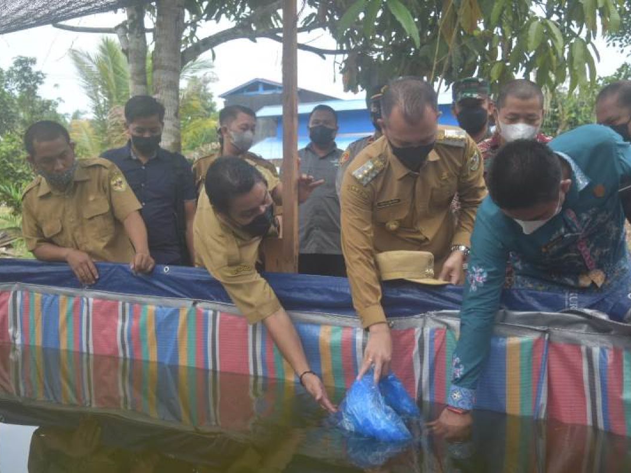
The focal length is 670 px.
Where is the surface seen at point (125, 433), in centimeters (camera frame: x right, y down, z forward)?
(-76, 79, 268)

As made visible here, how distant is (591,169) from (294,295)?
1.42m

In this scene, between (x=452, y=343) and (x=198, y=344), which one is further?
(x=198, y=344)

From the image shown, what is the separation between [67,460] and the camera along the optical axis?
245 centimetres

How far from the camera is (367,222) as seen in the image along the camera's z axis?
9.07ft

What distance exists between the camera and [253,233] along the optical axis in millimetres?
3076

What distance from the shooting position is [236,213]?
2928mm

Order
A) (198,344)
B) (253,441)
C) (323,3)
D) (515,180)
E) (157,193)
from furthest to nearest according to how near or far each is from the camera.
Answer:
(323,3) → (157,193) → (198,344) → (253,441) → (515,180)

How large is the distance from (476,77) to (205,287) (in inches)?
75.2

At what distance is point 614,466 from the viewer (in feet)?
7.24

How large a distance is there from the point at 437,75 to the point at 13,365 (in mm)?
3137

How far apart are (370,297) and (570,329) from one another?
30.0 inches

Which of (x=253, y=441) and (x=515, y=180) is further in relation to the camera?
(x=253, y=441)

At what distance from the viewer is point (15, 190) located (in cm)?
1163

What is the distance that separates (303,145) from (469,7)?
46.5 feet

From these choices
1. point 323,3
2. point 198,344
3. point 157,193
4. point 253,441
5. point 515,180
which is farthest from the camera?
point 323,3

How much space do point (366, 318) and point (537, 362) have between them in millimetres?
673

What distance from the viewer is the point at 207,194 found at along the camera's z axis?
9.70 feet

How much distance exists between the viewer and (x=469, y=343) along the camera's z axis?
2445 mm

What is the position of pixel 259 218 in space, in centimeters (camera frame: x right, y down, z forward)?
(-25, -8, 301)

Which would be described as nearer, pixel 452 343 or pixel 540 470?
pixel 540 470

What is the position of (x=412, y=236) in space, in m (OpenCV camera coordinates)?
(0.44, 0.00, 3.05)

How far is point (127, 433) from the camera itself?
2.68 metres
